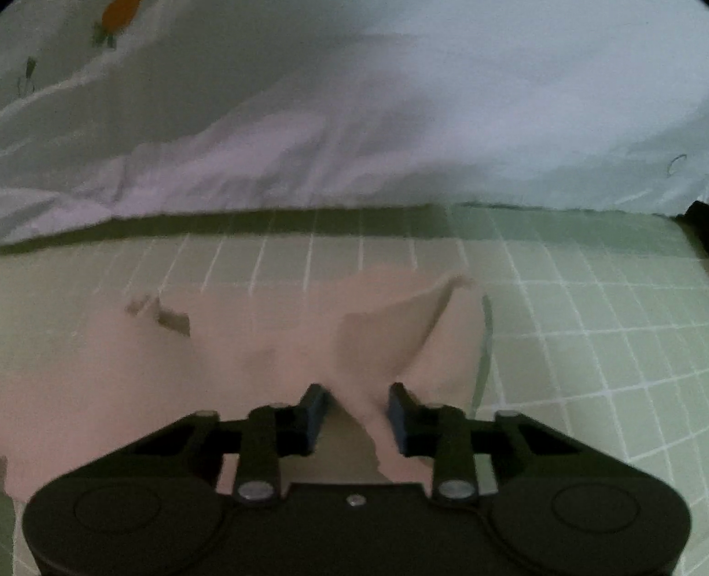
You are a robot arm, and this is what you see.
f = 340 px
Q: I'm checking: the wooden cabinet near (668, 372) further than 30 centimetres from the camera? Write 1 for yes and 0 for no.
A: not found
